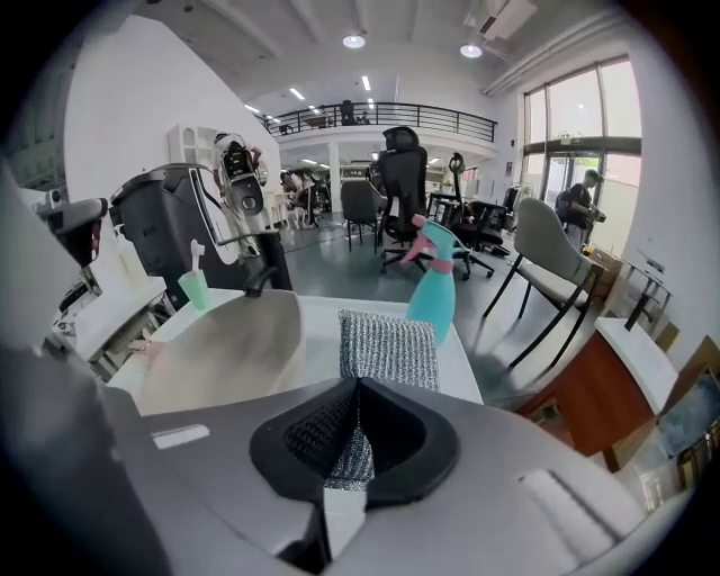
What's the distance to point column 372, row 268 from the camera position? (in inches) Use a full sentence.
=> The distance from the camera to point column 372, row 268 comes out to 66.7 inches.
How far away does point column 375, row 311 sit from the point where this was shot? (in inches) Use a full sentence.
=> The camera sees point column 375, row 311 at a depth of 14.2 inches.
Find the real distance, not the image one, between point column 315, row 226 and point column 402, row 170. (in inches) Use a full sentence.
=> Point column 402, row 170 lies at a distance from point column 315, row 226 of about 104.2 inches.
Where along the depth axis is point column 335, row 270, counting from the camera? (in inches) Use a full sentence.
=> Point column 335, row 270 sits 65.6 inches from the camera.
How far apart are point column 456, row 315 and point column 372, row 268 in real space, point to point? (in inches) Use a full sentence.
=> The distance from point column 456, row 315 to point column 372, row 268 is 35.9 inches.
